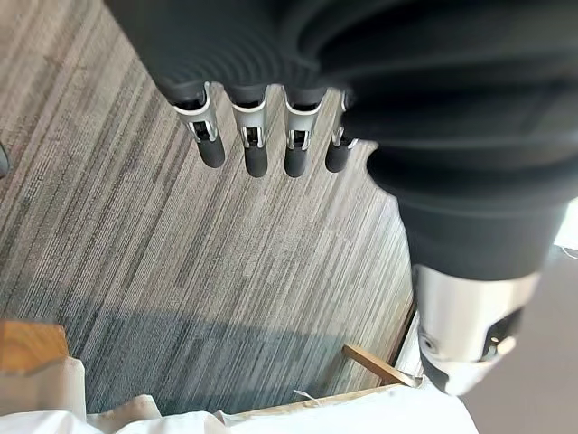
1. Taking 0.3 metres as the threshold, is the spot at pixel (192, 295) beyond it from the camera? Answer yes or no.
yes
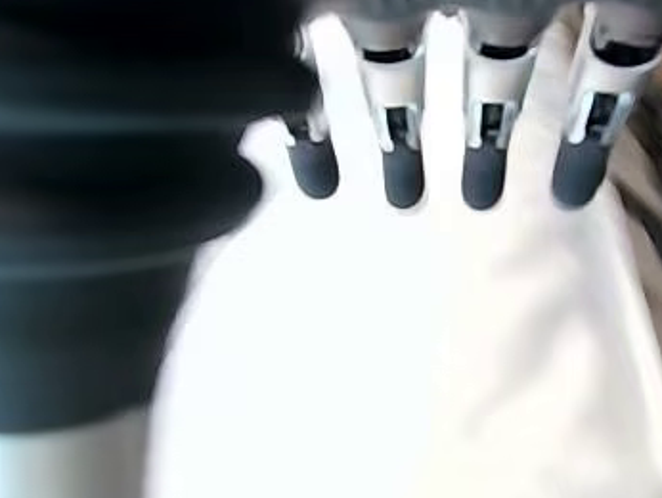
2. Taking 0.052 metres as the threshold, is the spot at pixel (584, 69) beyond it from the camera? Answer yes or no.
yes
